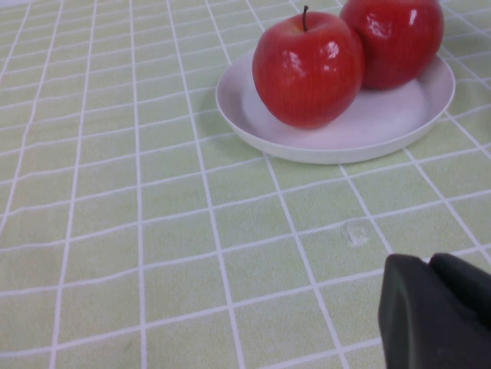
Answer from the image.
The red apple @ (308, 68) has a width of 8 centimetres.
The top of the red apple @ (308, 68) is 8 centimetres above the table.
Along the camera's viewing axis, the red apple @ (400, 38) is 34 centimetres out.
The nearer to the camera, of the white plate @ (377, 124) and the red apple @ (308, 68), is the red apple.
